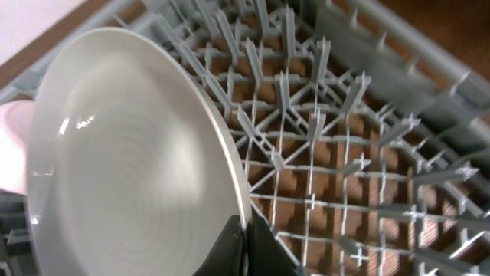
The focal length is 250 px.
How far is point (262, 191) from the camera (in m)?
0.299
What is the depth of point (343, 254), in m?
0.269
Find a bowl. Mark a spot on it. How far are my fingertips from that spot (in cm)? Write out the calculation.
Where the fingertips would meet: at (242, 229), depth ≈ 9.5 cm
Bowl: at (11, 146), depth ≈ 24.2 cm
Ahead = object depth − fingertip depth = 24.2 − 9.5 = 14.7 cm
Right of the fingertips ≈ -22.7 cm
Down from the fingertips ≈ -2.7 cm
Distance = √(ahead² + right² + down²) = √(14.7² + (-22.7)² + (-2.7)²) = 27.2 cm
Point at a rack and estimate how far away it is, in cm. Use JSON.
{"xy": [345, 153], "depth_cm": 29.2}
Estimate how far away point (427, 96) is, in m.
0.240
